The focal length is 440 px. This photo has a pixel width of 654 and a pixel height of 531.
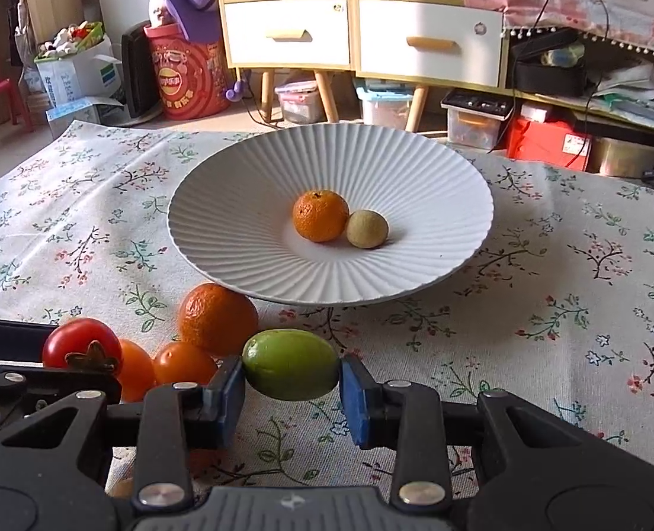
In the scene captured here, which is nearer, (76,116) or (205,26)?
(205,26)

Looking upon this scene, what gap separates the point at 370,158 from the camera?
0.336 meters

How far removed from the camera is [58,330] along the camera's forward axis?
15.4cm

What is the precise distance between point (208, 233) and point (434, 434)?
0.217 meters

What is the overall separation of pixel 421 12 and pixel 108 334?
103.0cm

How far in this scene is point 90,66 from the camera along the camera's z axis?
1325 millimetres

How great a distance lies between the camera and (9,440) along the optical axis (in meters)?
0.059

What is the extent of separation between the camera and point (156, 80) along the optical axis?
1341 mm

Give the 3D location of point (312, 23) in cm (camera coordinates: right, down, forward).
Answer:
(-2.7, -62.3, 101.9)

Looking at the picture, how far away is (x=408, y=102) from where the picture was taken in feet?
3.666

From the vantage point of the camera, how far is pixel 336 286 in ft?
0.744

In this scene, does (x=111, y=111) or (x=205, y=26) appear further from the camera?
(x=111, y=111)

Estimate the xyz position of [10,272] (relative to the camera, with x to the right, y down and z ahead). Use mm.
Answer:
(-253, 6, 288)

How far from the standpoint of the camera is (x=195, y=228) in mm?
263

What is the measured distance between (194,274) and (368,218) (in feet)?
0.384

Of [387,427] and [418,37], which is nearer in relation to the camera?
[387,427]

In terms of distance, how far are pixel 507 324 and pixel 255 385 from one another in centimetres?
15.3
